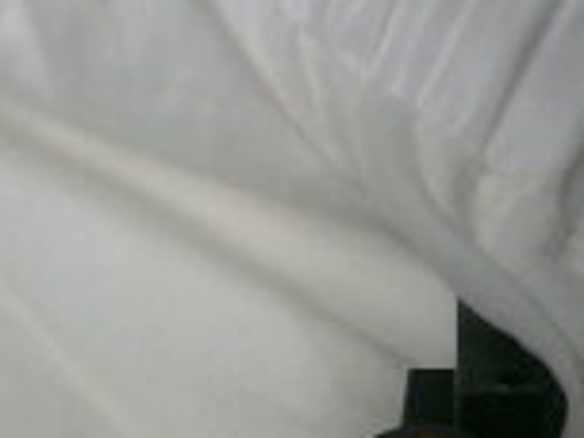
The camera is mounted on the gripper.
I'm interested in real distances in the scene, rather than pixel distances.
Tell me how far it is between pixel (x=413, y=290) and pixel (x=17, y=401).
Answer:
I get 6.5 cm.
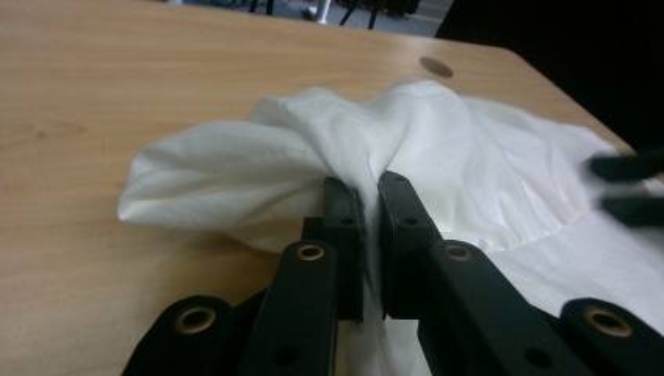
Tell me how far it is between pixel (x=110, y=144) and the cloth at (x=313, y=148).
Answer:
I get 18.2 cm.
